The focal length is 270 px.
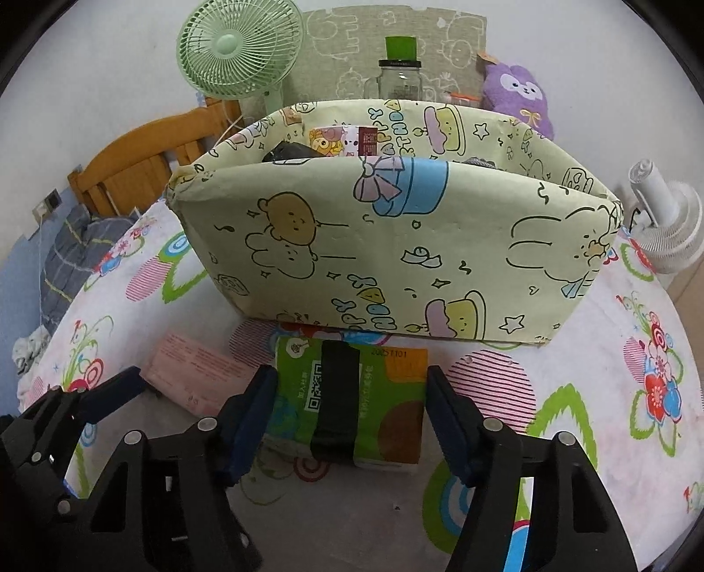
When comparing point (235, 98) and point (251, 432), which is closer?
point (251, 432)

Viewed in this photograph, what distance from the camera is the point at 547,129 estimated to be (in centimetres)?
31.6

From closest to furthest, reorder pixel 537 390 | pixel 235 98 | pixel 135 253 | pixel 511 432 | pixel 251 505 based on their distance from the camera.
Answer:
1. pixel 511 432
2. pixel 251 505
3. pixel 537 390
4. pixel 135 253
5. pixel 235 98

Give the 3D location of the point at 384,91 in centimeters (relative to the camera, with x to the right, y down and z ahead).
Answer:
(5.7, -34.2, 34.2)

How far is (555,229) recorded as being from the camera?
7.4cm

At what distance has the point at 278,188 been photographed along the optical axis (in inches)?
3.20

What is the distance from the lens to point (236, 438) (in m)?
0.069

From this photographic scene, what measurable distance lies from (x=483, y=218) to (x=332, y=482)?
4.82 inches

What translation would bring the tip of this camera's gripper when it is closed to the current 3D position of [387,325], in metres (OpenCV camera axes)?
(0.018, -0.024, 0.008)

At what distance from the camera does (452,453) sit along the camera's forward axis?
2.87 inches

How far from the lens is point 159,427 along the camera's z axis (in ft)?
0.390

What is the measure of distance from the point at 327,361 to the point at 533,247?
0.098m

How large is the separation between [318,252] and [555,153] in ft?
0.474

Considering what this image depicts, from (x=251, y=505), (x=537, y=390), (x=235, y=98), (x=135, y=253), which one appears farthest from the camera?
(x=235, y=98)

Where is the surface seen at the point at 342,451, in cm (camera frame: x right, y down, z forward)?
(-0.3, 6.0, 9.7)

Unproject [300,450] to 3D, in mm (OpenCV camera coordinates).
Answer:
(-21, 64, 104)

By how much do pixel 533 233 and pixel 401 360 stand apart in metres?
0.073

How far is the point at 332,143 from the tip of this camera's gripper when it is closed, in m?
0.156

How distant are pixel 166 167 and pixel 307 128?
2.364ft

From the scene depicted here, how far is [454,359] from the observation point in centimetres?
13.6

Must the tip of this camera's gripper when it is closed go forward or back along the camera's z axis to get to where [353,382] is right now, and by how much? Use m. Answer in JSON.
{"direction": "back", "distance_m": 0.019}

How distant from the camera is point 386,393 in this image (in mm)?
105

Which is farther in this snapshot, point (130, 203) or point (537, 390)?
point (130, 203)

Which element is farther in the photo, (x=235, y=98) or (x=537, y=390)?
(x=235, y=98)

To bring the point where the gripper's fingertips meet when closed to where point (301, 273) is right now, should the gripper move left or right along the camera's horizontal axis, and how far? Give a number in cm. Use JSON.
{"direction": "left", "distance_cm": 2.2}

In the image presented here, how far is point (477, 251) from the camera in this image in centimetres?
9.1

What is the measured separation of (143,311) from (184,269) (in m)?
0.054
